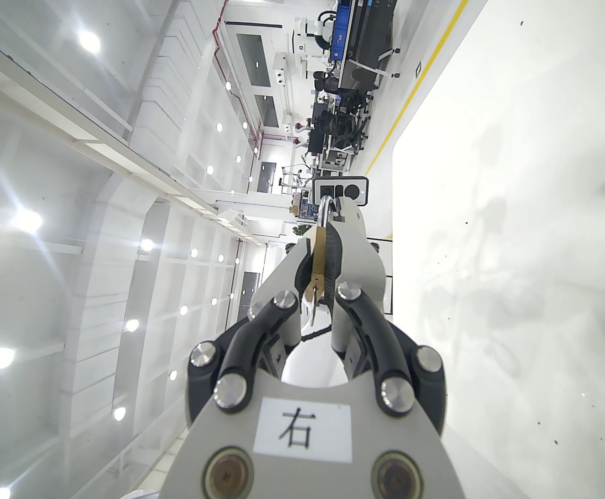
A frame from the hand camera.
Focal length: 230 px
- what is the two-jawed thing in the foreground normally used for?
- gripping and picking up objects
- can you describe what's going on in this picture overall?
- a robot gripper with light-coloured jaws and dark linkages reaches into a big indoor space, with a label bearing a chinese character on its body. the view is turned sideways, so the ceiling with its many lights is on the left and a large pale surface fills the right. equipment and furniture sit in the background near a yellow line on the floor.
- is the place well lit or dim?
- well lit, with lots of bright ceiling lights
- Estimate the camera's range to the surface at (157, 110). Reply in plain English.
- Maybe 3.15 m.
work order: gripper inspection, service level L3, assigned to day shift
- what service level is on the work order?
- L3
